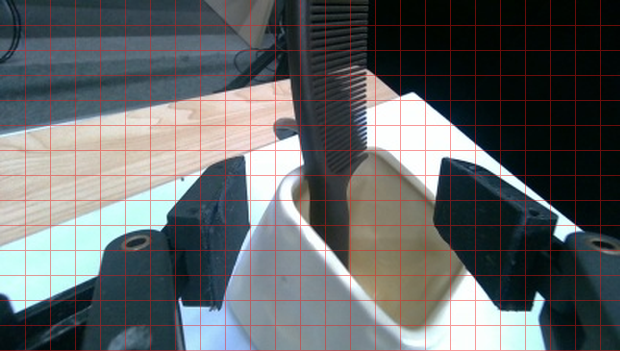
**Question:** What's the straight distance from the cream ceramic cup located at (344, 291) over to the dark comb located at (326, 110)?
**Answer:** 6.2 cm.

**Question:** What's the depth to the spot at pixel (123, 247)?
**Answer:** 6.6 cm.

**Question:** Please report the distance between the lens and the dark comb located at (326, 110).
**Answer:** 10.8 cm.

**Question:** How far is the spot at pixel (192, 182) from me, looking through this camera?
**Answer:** 24.3 cm.

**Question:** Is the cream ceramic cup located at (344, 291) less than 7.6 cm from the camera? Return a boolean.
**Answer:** False

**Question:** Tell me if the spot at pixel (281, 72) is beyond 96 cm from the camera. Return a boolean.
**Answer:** True

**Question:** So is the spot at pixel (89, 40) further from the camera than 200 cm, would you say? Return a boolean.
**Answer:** False

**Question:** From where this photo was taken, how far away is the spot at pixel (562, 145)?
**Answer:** 85.6 cm.

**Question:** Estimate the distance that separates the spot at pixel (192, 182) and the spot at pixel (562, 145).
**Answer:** 99.2 cm.

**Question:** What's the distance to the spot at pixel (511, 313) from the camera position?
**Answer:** 27.8 cm.

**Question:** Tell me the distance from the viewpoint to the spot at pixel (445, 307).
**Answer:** 11.7 cm.

